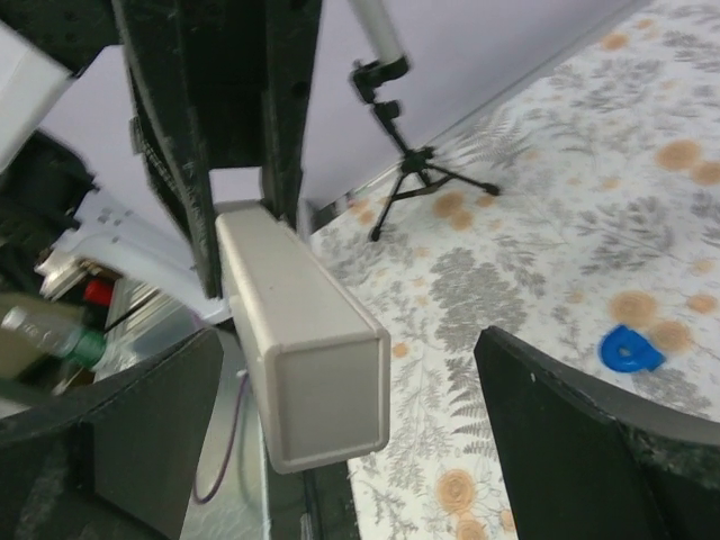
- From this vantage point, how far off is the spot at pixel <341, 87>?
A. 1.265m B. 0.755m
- B.
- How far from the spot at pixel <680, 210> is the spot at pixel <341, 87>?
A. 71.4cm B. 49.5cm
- B.
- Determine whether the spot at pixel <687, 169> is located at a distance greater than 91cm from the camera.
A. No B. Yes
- A.
